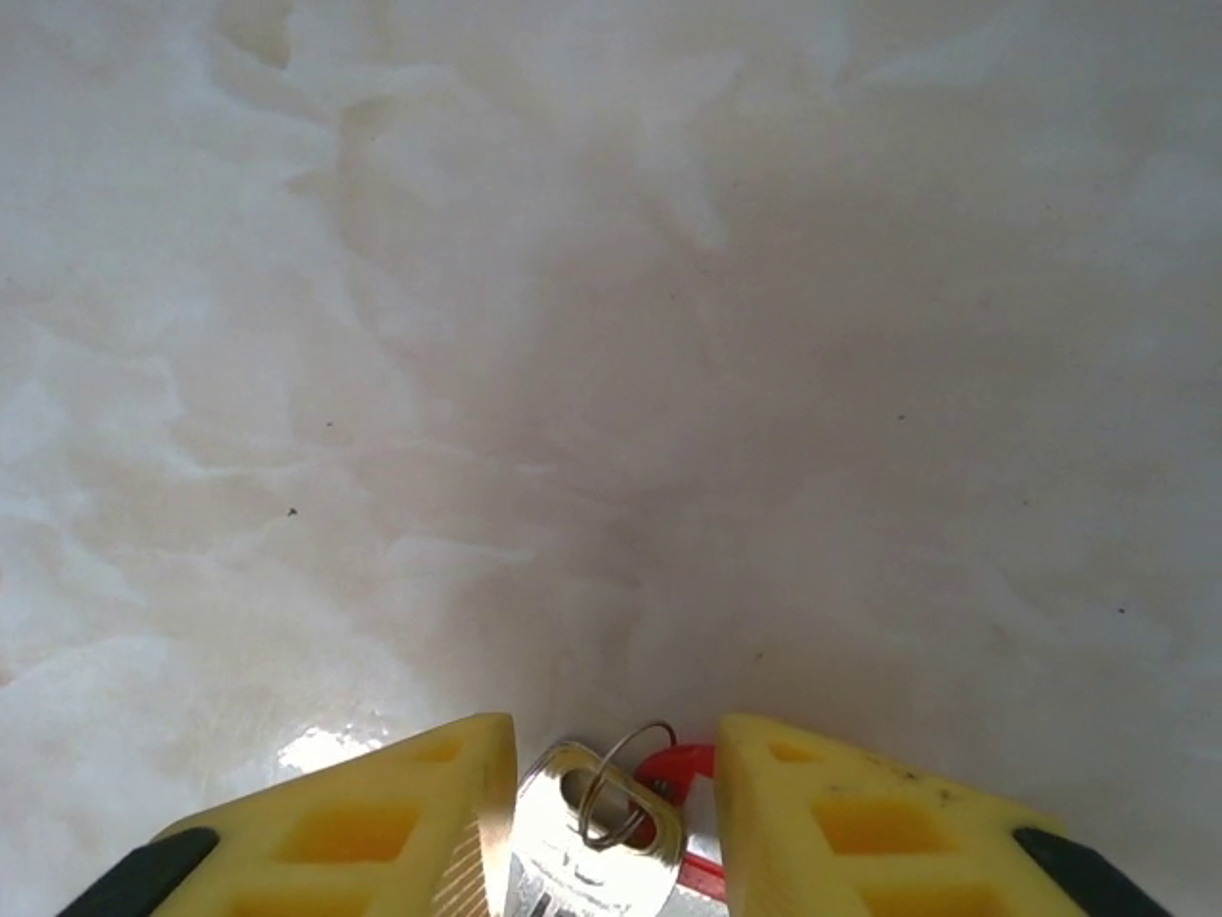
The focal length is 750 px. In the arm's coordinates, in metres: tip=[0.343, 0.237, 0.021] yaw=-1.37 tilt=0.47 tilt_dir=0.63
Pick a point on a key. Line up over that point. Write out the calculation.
Key: at (577, 847)
Spot straight below the gripper: (633, 716)
Offset right in the picture: about -0.008 m
Offset up in the picture: about -0.020 m
Picture right, in the arm's axes = (cos(yaw), sin(yaw)) = (cos(-1.37), sin(-1.37)) = (0.199, -0.980)
Picture up, in the arm's axes = (-sin(yaw), cos(yaw)) = (0.980, 0.199)
Move = offset right * picture right + offset up * picture up = -0.008 * (0.199, -0.980) + (-0.020) * (0.980, 0.199) = (-0.021, 0.004) m
New position = tip + move = (0.343, 0.237) + (-0.021, 0.004) = (0.322, 0.241) m
Distance to move = sqrt((-0.021)^2 + 0.004^2) = 0.021 m
Lined up before moving (within 0.02 m)? 0.021 >= 0.02, so no
